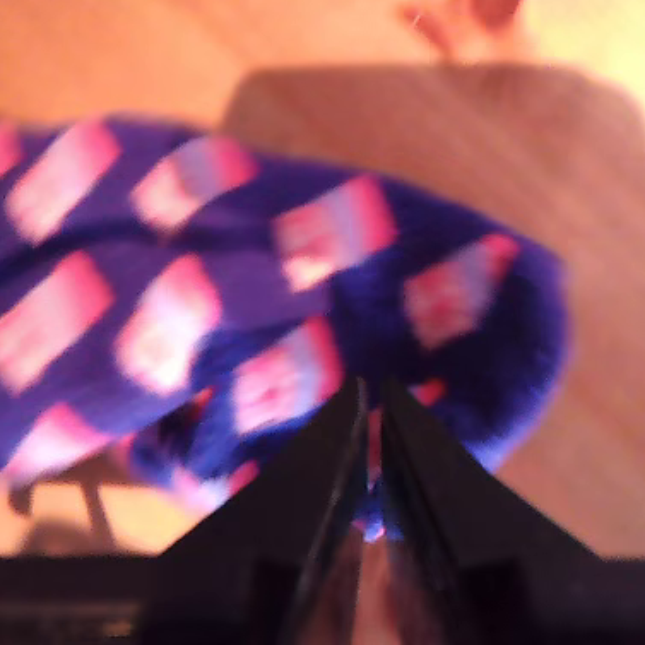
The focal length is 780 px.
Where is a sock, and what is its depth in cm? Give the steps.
Pixel: (146, 286)
Opposite edges: (183, 127), (183, 497)
Span in pixels = 497 - 127 = 370 px
Physical span ≈ 7.1 cm
Distance from the camera = focal length · physical span / span in pixels = 780 · 7.1 / 370 = 15.0 cm
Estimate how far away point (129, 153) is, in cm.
14.9
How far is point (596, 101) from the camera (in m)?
0.17
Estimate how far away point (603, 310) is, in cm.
16.3
